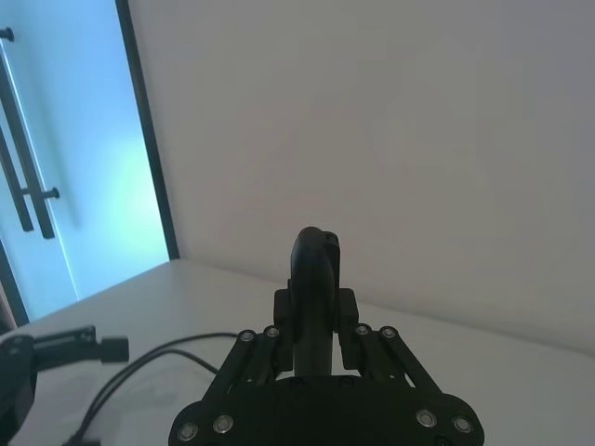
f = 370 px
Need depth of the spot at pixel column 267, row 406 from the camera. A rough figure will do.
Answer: Around 11 centimetres.
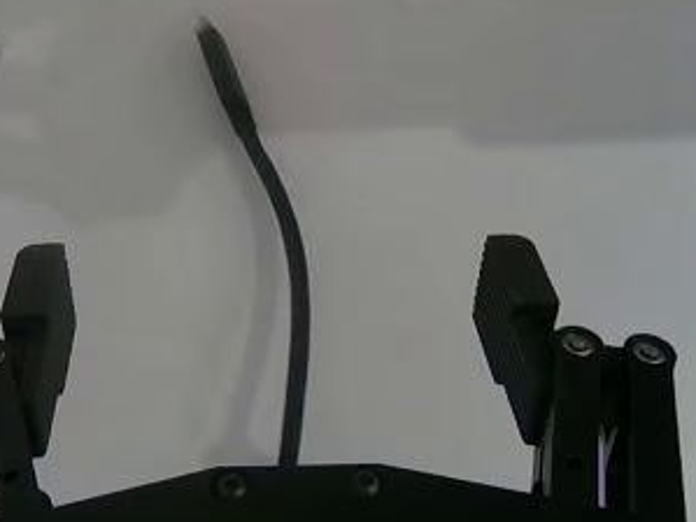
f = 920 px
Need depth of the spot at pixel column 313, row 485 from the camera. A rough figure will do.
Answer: Around 12 centimetres.
